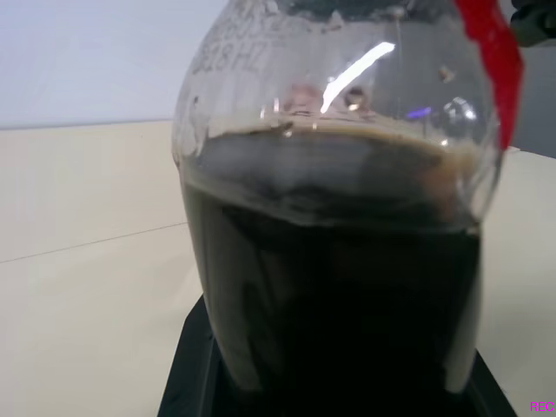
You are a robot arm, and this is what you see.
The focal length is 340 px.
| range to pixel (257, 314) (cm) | 9.3 |
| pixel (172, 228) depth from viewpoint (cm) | 28.7 |
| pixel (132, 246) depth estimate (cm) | 26.0 |
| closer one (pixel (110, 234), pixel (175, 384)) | pixel (175, 384) |
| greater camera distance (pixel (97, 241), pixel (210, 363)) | pixel (97, 241) |
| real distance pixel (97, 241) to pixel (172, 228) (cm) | 5.6 |
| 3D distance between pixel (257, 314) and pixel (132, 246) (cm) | 19.7 |
